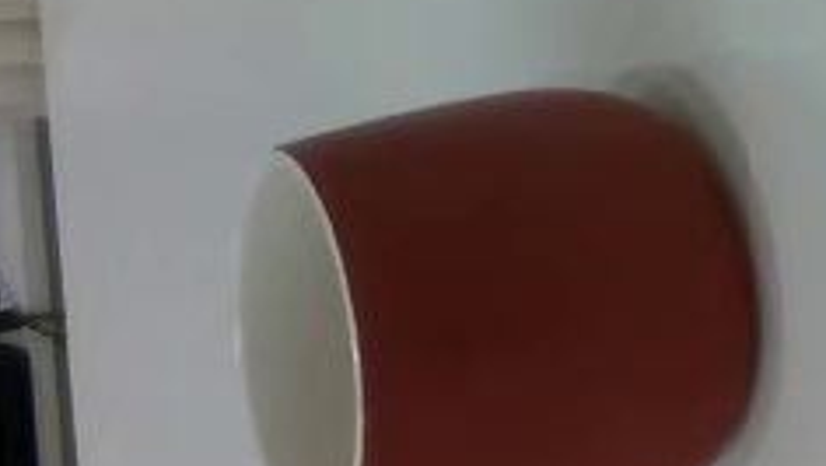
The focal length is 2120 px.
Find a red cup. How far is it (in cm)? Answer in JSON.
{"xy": [491, 289], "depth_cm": 40.2}
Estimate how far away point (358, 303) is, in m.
0.390
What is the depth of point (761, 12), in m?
0.426
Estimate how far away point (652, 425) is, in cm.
42.4
